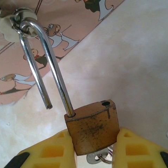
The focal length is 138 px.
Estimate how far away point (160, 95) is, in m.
0.09
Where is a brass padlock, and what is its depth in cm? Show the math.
Pixel: (93, 130)
Edges: (70, 135), (117, 119)
Apparent size = √((117 − 70)² + (135 − 119)²) = 50 px
Actual size ≈ 3.0 cm
Distance from the camera = focal length × actual size / apparent size = 138 × 3.0 / 50 = 8.3 cm
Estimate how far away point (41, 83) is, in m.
0.09
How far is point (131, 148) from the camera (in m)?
0.07
